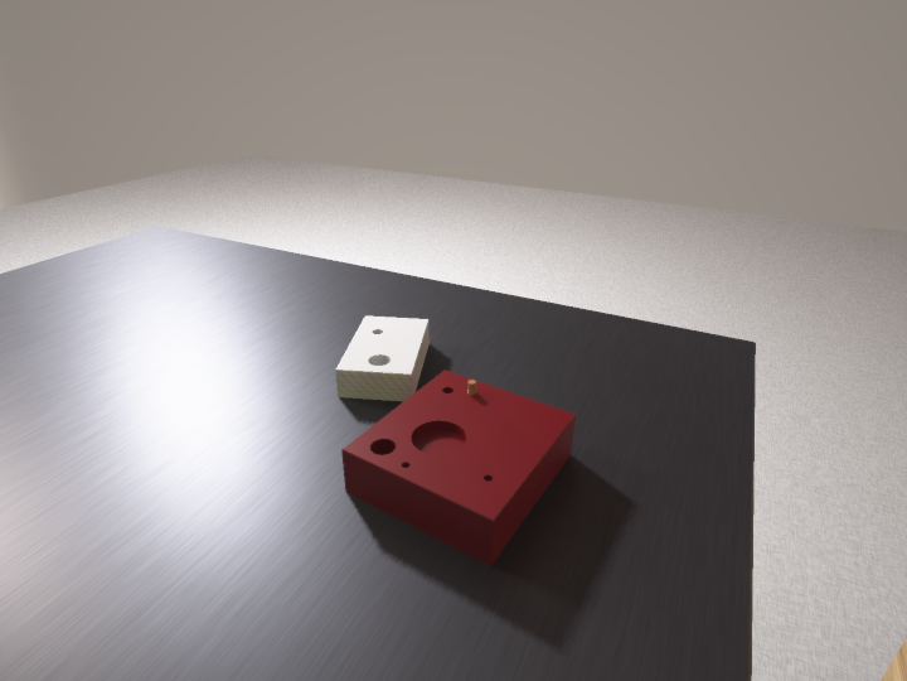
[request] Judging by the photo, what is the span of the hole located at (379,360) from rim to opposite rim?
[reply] 2 cm
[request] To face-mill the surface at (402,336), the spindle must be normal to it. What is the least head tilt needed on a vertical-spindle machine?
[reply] 0°
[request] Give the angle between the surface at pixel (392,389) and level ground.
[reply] 90°
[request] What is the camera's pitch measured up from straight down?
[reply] 62°
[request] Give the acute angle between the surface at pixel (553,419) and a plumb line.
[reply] 90°
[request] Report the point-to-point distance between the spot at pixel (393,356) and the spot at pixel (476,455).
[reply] 15 cm
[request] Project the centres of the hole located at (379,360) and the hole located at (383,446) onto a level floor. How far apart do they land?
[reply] 12 cm
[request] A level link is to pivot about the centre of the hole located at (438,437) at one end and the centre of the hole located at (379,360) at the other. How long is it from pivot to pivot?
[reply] 12 cm
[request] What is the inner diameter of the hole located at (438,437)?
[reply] 3 cm
